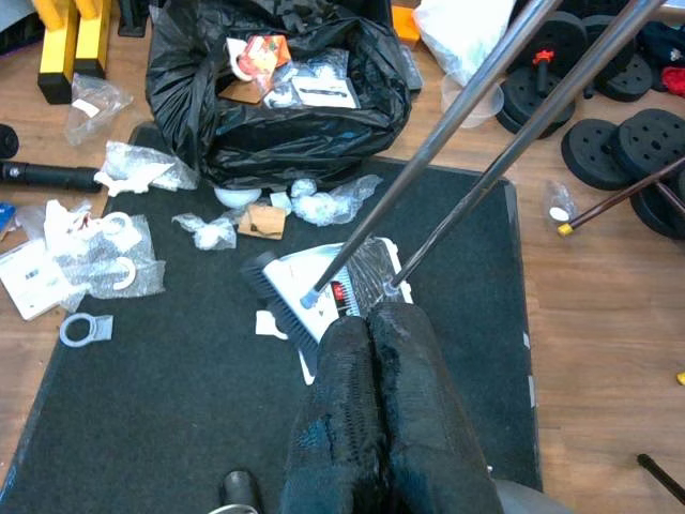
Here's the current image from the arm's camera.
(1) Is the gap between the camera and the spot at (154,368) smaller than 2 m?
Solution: yes
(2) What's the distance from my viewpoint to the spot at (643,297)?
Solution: The z-distance from the camera to the spot at (643,297) is 101.3 cm.
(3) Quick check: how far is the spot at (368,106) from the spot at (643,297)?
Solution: A straight line from the spot at (368,106) to the spot at (643,297) would be 77.5 cm long.
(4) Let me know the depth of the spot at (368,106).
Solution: Relative to the camera, the spot at (368,106) sits at a depth of 90.7 cm.
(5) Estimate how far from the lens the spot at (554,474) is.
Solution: In this image, the depth of the spot at (554,474) is roughly 83.4 cm.
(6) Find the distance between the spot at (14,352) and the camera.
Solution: The z-distance from the camera to the spot at (14,352) is 77.2 cm.
